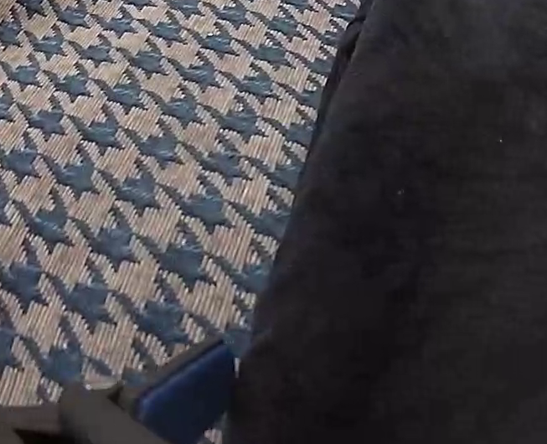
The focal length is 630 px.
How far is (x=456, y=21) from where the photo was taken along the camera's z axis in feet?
0.844

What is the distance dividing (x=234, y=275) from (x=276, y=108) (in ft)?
0.258

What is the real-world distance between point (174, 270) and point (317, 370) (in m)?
0.056

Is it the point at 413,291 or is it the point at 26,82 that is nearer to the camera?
the point at 413,291

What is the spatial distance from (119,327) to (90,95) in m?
0.103

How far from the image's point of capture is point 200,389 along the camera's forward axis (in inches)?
4.98

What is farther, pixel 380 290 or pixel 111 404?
pixel 380 290

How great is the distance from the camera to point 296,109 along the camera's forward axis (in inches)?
9.57

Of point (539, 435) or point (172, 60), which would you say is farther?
point (172, 60)

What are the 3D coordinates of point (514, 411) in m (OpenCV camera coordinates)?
(0.067, 0.056, 0.164)

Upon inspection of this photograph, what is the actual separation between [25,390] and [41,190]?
0.072 metres

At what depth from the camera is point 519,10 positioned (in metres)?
0.268

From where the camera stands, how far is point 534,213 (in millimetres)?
210

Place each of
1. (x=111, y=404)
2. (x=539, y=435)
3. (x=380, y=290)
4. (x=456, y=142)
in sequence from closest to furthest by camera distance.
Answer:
(x=111, y=404) → (x=539, y=435) → (x=380, y=290) → (x=456, y=142)

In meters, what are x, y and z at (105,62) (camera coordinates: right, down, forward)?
(-0.074, -0.065, 0.253)

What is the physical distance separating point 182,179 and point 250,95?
0.168 feet

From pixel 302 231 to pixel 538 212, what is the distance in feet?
0.287

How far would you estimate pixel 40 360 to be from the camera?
0.172m

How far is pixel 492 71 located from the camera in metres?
0.249

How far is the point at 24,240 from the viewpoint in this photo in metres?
0.195

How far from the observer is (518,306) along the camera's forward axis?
0.186m

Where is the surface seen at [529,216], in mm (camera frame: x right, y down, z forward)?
(91, -2, 209)

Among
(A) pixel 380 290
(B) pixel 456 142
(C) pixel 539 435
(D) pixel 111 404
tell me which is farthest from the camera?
(B) pixel 456 142
